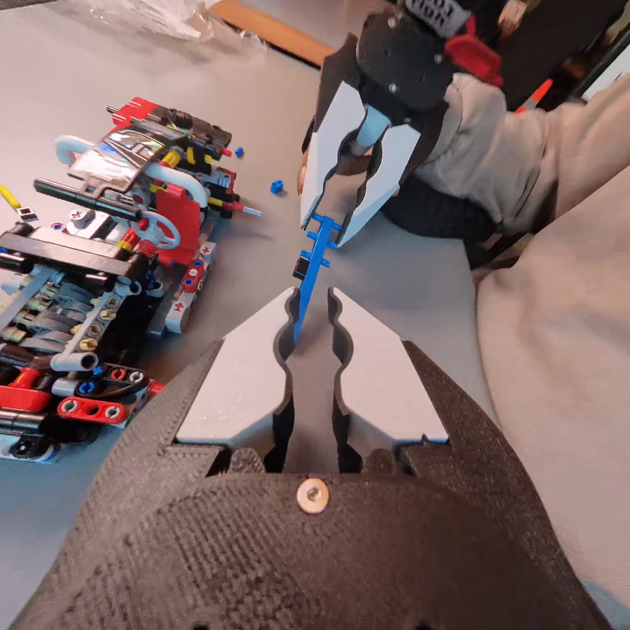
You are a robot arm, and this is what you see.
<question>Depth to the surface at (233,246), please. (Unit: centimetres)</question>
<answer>21.5</answer>
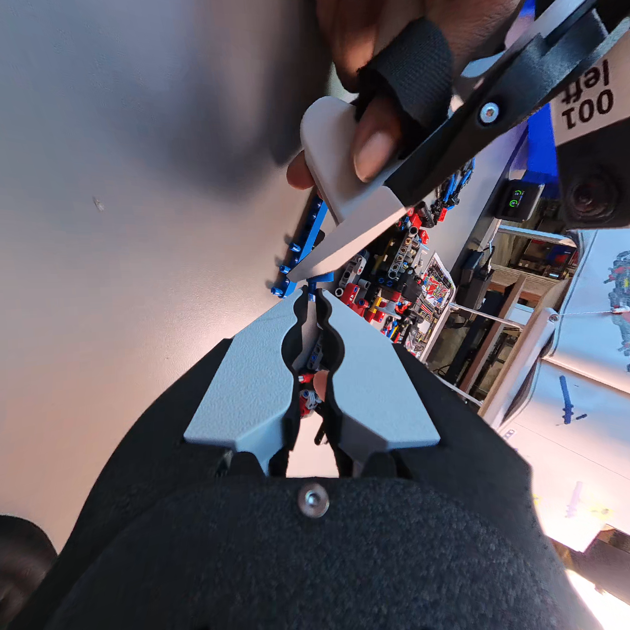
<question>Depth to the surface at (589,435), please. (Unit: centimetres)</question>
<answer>36.7</answer>
